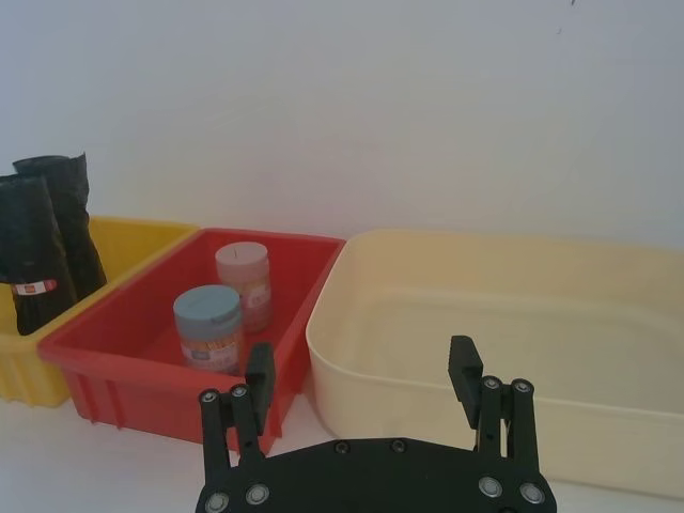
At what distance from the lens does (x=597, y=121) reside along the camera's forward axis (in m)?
0.382

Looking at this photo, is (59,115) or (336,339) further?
(59,115)

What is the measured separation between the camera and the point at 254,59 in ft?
1.450

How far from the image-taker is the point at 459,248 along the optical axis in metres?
0.419

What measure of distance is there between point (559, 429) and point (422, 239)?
220mm

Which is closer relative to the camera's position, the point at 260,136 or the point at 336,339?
the point at 336,339

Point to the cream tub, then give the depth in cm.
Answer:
(556, 322), 39.7 cm

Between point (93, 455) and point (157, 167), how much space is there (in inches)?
13.41

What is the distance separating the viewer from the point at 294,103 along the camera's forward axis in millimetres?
451

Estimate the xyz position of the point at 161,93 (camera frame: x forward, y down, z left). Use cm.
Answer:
(48.1, -18.8, 20.2)

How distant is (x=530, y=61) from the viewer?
0.376 m

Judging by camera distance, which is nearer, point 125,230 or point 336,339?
point 336,339

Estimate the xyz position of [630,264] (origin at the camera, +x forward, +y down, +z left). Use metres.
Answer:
(0.392, 0.007, -0.275)

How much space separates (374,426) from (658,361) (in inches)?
10.48

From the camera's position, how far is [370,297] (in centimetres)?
43.5

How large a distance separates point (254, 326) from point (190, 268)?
0.101 meters

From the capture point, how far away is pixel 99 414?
31.5cm

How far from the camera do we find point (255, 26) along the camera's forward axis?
0.427 meters
